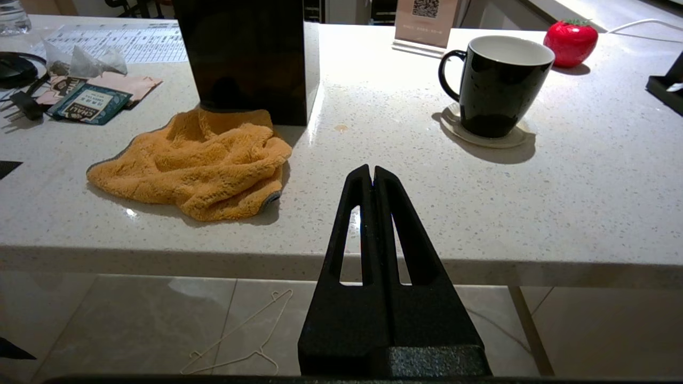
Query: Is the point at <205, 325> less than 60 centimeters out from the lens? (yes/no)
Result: No
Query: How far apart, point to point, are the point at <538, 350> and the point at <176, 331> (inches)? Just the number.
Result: 44.7
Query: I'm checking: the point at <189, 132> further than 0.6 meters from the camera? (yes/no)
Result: No
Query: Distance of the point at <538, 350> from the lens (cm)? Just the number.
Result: 108.1
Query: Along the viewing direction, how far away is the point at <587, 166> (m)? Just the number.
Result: 0.402
